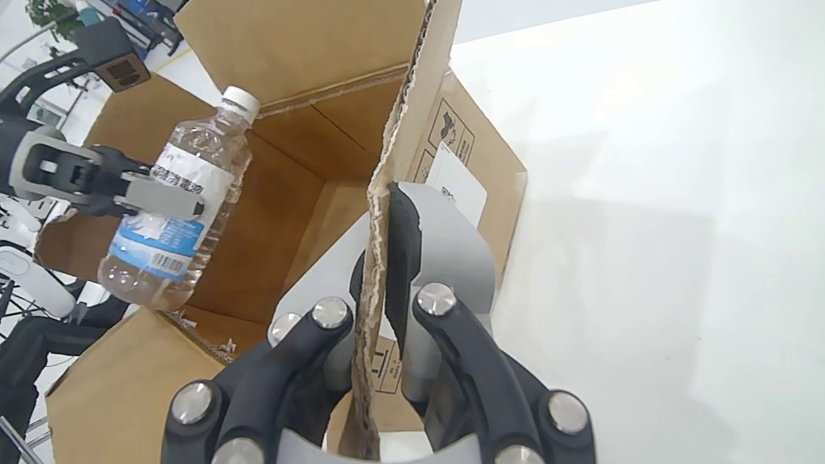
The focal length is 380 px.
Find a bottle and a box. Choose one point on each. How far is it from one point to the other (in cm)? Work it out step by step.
Bottle: at (156, 261), depth ≈ 26.9 cm
Box: at (320, 19), depth ≈ 25.6 cm
Gap across the image ≈ 20.7 cm
Depth gap = 26.9 − 25.6 = 1.3 cm
Total distance = √(gap across the image² + depth gap²) = √(20.7² + 1.3²) = 20.7 cm
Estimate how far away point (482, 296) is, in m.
0.09
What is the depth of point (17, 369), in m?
1.56
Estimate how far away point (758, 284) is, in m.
0.22
